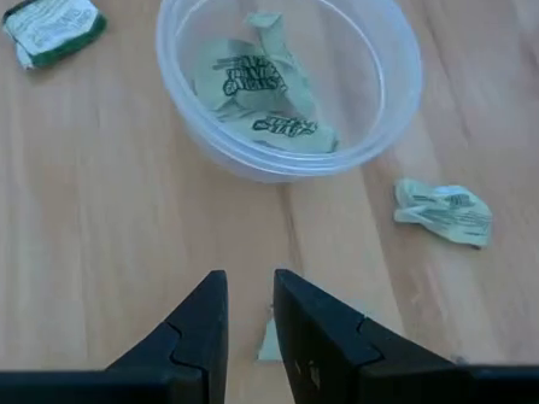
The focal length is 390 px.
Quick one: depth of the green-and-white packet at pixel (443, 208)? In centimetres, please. 18.9 centimetres
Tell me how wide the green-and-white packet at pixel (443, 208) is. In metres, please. 0.025 metres
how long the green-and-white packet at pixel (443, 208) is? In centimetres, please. 4.6 centimetres
